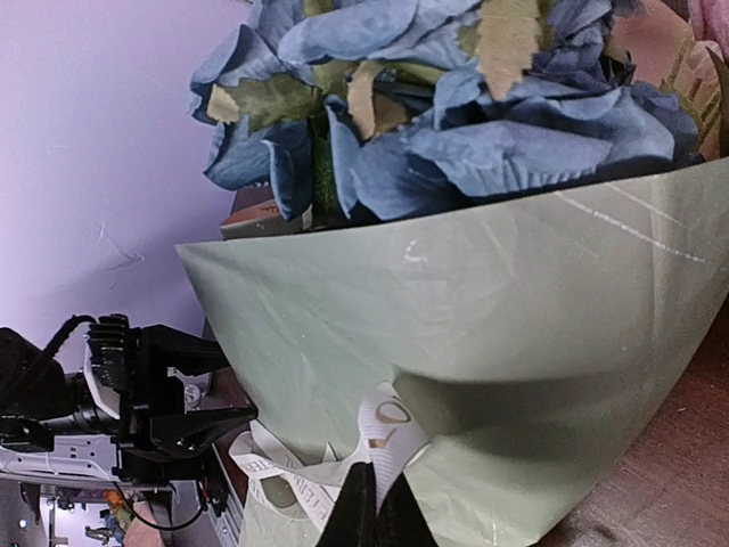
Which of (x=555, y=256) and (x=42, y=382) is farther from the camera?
(x=42, y=382)

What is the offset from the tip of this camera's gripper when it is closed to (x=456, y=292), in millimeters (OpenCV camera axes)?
(18, -50, -7)

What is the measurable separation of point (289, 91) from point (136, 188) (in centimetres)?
58.9

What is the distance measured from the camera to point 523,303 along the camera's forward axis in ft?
0.262

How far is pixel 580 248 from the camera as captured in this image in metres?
0.071

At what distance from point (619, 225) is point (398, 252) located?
4.9cm

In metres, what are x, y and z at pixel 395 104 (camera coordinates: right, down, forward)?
(0.006, -0.040, 0.086)

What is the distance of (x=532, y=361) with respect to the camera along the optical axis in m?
0.084

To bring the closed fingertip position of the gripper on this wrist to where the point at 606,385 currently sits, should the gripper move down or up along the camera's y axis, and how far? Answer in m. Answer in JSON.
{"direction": "up", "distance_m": 0.026}

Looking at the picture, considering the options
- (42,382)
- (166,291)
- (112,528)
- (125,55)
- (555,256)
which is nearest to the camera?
(555,256)

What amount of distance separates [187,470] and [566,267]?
0.605 meters

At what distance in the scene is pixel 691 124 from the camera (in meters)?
0.062

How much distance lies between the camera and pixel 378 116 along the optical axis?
8.7 centimetres

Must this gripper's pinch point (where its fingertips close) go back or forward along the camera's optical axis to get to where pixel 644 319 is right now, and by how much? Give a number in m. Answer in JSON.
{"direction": "back", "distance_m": 0.020}

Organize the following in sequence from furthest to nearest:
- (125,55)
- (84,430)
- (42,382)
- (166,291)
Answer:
(166,291) > (125,55) > (84,430) > (42,382)

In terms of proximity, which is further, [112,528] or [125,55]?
[112,528]

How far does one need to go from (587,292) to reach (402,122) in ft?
0.188

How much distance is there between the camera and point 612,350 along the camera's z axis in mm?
77

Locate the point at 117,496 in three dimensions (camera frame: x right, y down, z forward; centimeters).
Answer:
(-66.4, 59.2, 74.6)

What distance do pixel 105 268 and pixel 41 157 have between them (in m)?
0.225

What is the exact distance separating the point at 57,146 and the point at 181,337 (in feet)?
1.567

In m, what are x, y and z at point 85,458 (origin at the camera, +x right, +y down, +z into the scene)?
(-0.386, 0.254, 0.383)

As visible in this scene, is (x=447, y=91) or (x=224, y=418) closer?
(x=447, y=91)

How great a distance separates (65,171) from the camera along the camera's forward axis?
48.3 cm

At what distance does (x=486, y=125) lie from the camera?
63 millimetres

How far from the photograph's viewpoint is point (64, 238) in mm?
509

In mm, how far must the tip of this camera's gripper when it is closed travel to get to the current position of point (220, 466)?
505
